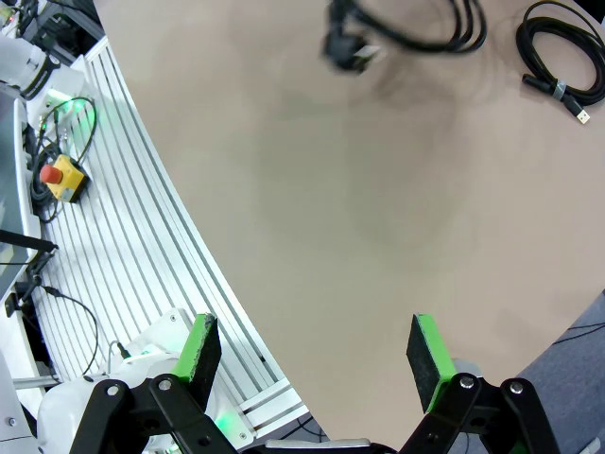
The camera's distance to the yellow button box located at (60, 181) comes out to 23.2 inches.
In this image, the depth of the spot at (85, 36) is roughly 68.3 inches.
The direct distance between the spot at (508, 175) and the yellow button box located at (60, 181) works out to 30.6 inches.
